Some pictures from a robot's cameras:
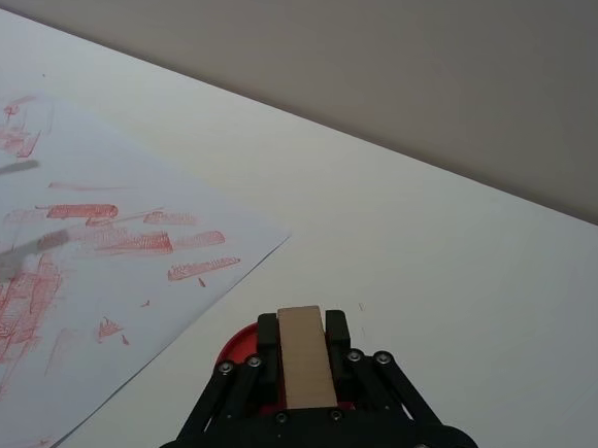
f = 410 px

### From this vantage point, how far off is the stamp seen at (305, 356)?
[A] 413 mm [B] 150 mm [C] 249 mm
B

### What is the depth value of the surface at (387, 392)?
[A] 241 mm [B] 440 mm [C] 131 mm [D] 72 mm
C

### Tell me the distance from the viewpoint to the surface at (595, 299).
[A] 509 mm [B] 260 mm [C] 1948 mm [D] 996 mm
B

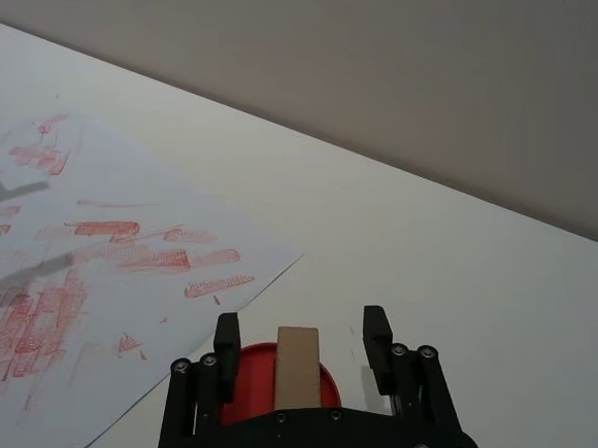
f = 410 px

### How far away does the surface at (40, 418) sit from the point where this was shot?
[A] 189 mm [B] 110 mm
A

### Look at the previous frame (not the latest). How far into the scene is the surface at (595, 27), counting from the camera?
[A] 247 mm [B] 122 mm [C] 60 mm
A

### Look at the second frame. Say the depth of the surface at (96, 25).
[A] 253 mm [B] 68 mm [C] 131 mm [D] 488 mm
D

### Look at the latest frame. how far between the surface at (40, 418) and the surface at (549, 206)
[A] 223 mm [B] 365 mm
B

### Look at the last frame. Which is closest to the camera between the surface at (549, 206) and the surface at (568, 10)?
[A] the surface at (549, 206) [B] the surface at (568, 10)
B

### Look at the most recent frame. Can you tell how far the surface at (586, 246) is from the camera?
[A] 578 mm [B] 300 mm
B

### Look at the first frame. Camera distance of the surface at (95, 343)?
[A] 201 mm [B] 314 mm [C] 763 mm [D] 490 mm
A

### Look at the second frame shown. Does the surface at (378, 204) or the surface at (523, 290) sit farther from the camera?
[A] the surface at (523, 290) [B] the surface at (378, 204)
B

